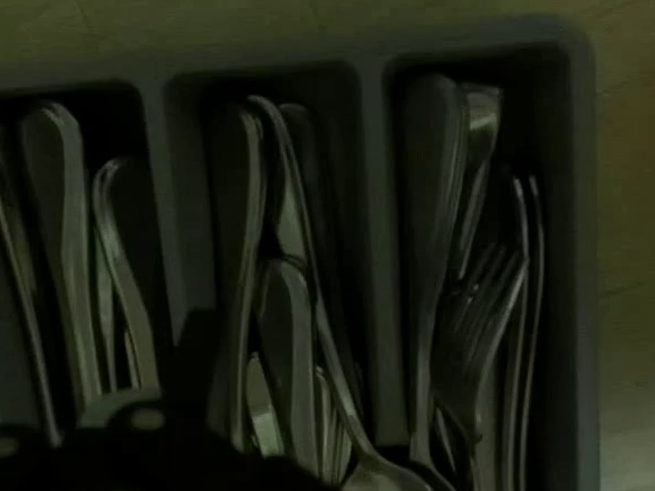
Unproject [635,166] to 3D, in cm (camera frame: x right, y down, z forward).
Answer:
(10.0, -2.6, 27.2)

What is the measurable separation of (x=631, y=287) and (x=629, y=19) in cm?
8.7

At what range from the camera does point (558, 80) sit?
0.233m

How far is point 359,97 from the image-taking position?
22.8cm

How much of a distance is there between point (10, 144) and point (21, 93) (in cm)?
2.4

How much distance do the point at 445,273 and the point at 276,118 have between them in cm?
7.4

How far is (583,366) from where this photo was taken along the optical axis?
0.244 metres

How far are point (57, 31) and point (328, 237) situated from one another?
11.2 centimetres

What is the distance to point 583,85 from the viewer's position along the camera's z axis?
0.225 metres

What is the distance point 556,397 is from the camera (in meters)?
0.260

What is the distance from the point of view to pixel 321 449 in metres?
0.274

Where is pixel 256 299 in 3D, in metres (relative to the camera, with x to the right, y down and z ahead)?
(-0.024, 0.018, 0.269)

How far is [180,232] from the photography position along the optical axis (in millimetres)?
238

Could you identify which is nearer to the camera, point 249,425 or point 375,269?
point 375,269

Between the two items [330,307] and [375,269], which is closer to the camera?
[375,269]

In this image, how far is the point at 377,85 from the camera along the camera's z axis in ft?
0.739

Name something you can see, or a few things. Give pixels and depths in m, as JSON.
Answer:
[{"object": "likely fork", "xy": [465, 363], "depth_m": 0.265}, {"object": "tray", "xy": [581, 316], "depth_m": 0.241}]

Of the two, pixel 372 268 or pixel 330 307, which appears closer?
pixel 372 268
